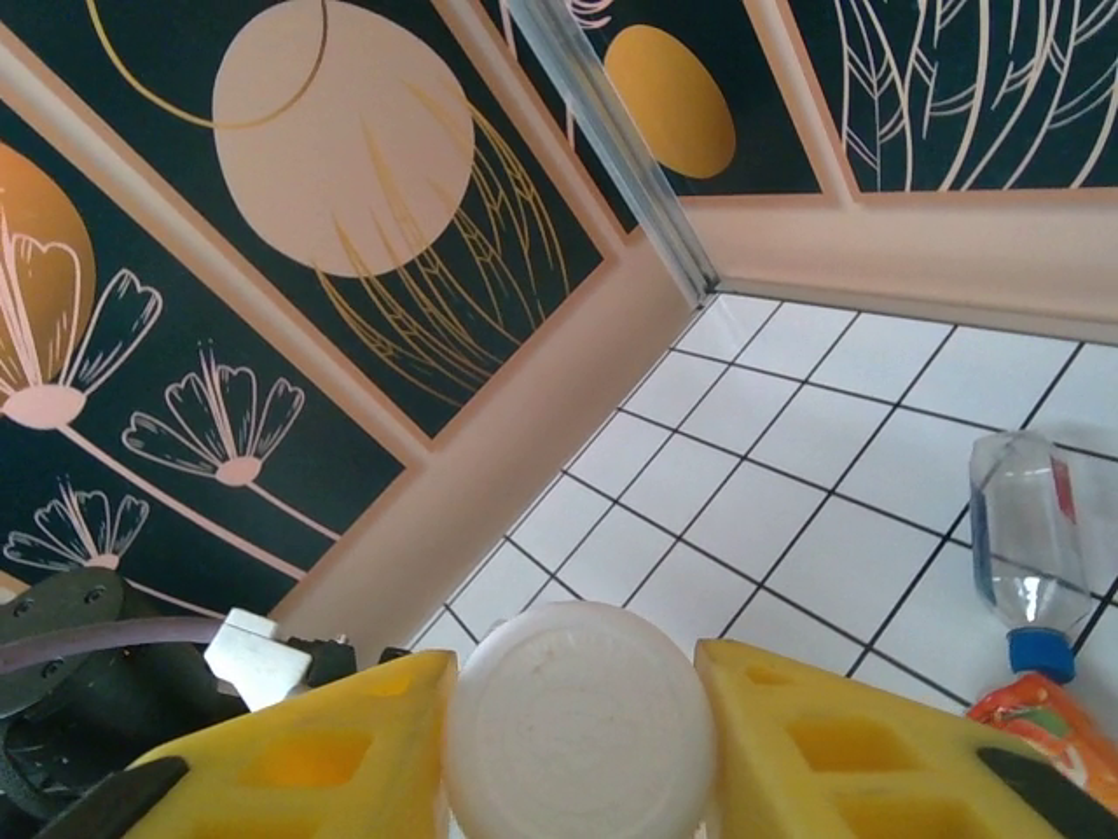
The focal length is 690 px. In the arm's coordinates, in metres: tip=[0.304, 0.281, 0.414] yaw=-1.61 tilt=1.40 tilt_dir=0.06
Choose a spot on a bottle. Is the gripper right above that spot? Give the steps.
Bottle: at (1031, 577)
Going straight down, the gripper lands at: (573, 681)
Gap right in the image ≈ 0.115 m
Gap up in the image ≈ 0.227 m
Image right, in the arm's axes = (cos(yaw), sin(yaw)) = (cos(-1.61), sin(-1.61)) = (-0.039, -0.999)
Image up, in the arm's axes = (-sin(yaw), cos(yaw)) = (0.999, -0.039)
Move = gap right × image right + gap up × image up = 0.115 × (-0.039, -0.999) + 0.227 × (0.999, -0.039) = (0.222, -0.124) m
Goal = tip + move = (0.304, 0.281) + (0.222, -0.124) = (0.526, 0.157) m
Distance to move = √(0.222² + (-0.124)²) = 0.254 m
Lined up (within 0.02 m)? 0.254 ≥ 0.02, so no
